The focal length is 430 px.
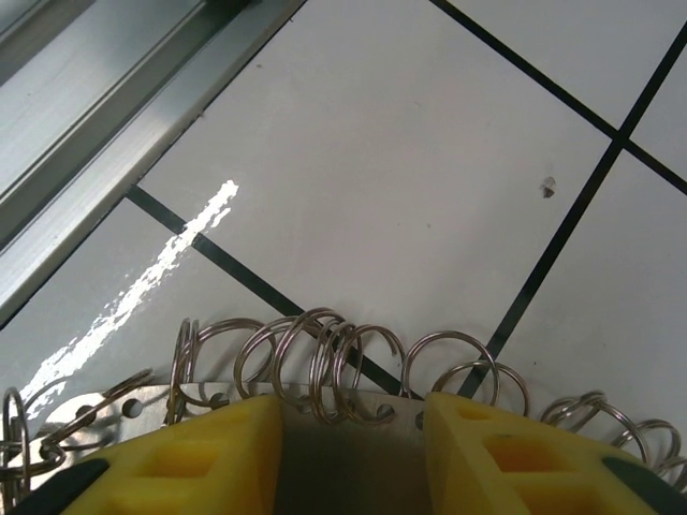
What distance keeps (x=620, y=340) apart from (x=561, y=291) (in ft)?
0.070

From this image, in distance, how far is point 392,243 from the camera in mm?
112

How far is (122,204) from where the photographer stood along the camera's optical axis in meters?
0.104

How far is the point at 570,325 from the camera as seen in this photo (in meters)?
0.114

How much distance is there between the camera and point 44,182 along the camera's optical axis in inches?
4.04

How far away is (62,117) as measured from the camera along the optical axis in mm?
106

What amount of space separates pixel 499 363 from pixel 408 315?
1.07 inches

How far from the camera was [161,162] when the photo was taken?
0.352 feet

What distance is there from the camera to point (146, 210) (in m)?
0.105

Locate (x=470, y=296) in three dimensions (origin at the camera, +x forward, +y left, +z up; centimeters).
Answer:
(11.2, -3.4, -0.9)

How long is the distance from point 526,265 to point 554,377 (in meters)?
0.030

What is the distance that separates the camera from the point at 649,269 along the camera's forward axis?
0.120 metres

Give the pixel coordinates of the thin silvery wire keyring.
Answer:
[321,365]

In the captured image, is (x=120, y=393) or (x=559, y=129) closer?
(x=120, y=393)

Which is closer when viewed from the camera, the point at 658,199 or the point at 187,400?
the point at 187,400

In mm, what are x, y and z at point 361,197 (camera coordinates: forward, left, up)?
(113, -5, 17)

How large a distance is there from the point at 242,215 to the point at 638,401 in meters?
0.116

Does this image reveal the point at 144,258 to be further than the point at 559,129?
No
